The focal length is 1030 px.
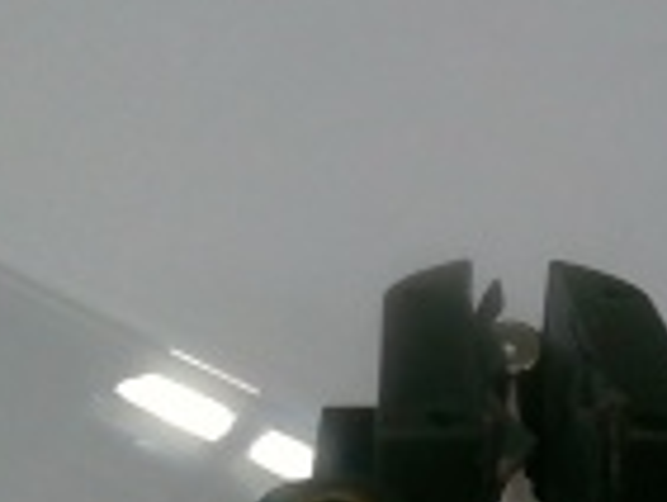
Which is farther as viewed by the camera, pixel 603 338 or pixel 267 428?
pixel 267 428

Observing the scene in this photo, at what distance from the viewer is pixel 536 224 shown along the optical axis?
19.1 centimetres

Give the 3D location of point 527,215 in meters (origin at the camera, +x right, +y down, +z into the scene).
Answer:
(0.037, -0.007, 0.193)

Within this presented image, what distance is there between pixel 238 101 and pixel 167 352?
68mm

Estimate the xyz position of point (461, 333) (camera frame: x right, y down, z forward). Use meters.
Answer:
(0.012, 0.008, 0.093)

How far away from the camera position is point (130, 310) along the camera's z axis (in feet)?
0.637

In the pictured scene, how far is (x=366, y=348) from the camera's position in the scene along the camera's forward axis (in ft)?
0.587

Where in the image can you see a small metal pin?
[508,352]

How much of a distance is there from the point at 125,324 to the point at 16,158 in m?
0.059

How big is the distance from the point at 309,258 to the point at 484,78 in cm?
5.9

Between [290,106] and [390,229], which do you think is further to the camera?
[290,106]

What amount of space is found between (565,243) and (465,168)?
0.092 feet

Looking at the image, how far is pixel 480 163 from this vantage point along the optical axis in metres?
0.204

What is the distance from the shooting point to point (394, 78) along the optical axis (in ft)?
0.743

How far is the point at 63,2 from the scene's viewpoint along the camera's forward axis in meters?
0.268

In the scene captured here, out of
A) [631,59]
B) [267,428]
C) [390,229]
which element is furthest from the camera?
[631,59]

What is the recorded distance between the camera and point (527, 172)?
0.201 metres

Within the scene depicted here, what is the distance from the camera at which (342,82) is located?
0.748ft
